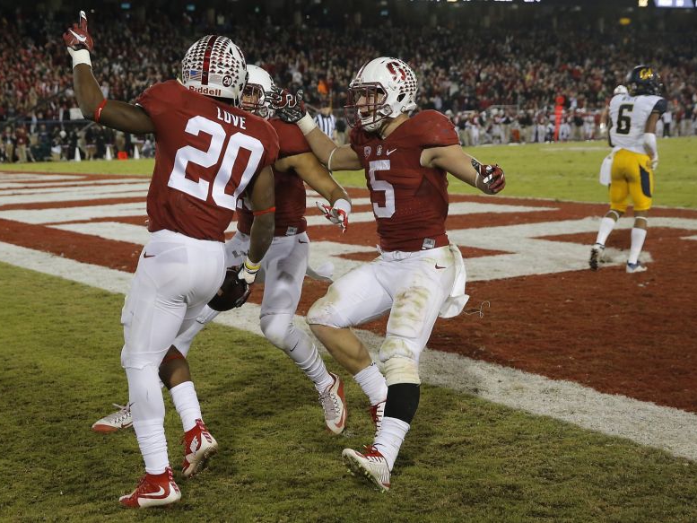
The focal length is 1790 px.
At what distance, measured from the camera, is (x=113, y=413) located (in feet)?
28.7

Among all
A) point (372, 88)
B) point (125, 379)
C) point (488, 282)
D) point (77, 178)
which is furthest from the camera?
point (77, 178)

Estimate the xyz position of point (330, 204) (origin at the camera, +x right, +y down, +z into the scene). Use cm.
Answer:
(-8, -26, 811)

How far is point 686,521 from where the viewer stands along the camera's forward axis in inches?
247

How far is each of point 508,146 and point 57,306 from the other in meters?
59.3

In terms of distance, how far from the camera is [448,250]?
26.9ft

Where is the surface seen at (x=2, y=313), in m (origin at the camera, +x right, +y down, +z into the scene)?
(-2.66, 0.40, 13.70)

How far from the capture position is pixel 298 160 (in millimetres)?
8835

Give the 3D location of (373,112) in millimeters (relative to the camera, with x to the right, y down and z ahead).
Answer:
(114, -679, 8149)

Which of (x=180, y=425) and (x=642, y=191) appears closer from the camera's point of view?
(x=180, y=425)

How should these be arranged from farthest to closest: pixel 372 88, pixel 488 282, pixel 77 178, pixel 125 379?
pixel 77 178
pixel 488 282
pixel 125 379
pixel 372 88

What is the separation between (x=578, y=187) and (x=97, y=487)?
28.1 meters

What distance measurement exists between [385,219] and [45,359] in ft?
11.4

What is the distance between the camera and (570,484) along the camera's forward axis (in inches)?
273

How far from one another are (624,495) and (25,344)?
6023 mm

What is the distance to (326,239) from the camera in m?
21.2

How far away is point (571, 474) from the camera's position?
7.16 m

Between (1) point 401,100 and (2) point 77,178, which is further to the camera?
(2) point 77,178

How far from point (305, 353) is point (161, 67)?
68395 mm

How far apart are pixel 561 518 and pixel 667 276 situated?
982 centimetres

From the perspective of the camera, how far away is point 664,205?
90.3 ft

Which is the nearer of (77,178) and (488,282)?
(488,282)

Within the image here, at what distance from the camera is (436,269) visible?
314 inches
